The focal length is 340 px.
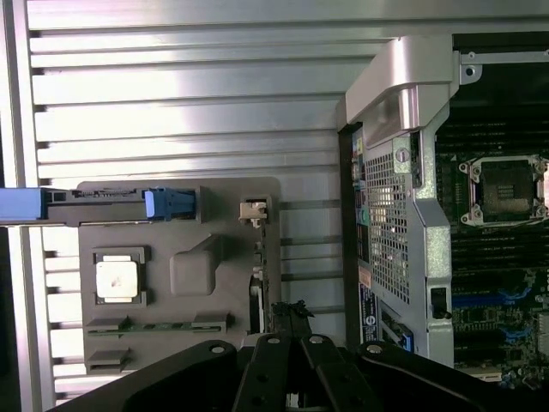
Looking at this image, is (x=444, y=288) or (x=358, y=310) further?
(x=358, y=310)

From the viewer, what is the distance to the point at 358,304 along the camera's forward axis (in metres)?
0.365

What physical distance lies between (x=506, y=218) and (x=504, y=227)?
0.010 m

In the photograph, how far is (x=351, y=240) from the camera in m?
0.362

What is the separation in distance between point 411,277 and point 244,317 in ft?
0.668

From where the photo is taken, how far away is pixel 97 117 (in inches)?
14.57

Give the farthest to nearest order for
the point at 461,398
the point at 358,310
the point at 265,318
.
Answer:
the point at 358,310 → the point at 265,318 → the point at 461,398

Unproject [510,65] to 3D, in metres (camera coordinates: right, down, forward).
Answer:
(0.153, -0.093, 0.216)

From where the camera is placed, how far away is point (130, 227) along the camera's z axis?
0.364m

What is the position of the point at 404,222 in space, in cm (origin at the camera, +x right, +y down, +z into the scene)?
(9.3, 0.9, 24.0)

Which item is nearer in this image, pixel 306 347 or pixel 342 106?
pixel 306 347

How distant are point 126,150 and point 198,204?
0.115m

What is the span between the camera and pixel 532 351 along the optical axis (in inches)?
14.57

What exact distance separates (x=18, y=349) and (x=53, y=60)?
0.325 metres

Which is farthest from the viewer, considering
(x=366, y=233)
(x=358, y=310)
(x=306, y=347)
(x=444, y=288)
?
(x=358, y=310)

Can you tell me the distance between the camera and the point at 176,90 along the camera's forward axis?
370 mm

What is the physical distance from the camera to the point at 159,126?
0.371 m

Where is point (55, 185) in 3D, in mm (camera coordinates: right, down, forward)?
(-243, -27, 371)

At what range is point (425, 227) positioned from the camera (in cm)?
21.0

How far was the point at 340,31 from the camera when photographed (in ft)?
1.216

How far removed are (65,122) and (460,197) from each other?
0.439 meters

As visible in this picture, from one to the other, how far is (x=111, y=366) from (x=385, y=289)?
0.287m

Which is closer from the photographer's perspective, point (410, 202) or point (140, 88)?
point (410, 202)
